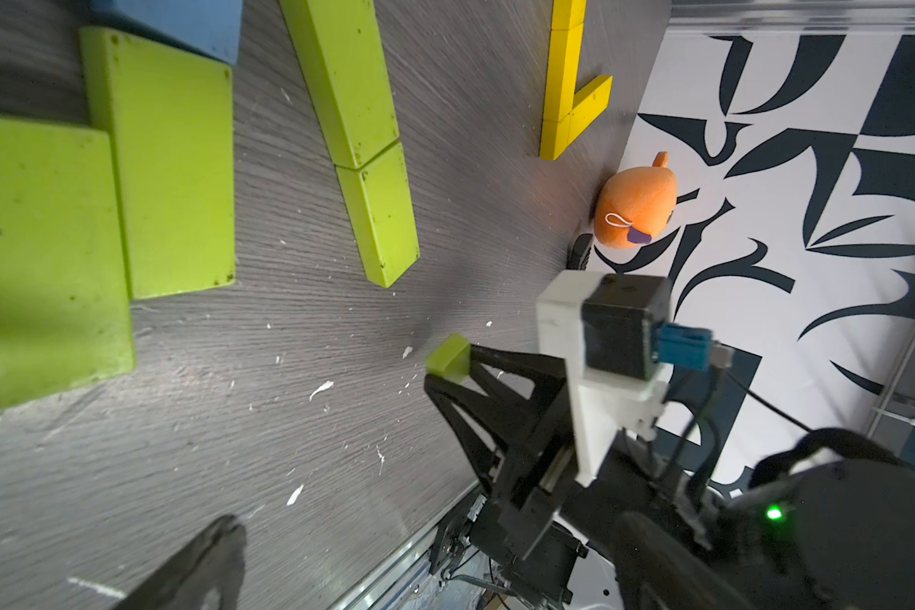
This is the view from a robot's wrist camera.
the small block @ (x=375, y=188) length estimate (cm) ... 5.7
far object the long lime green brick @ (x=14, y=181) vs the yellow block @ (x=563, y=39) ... yellow block
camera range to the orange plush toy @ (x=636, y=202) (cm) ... 53.0
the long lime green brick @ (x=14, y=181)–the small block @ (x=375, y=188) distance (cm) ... 11.2
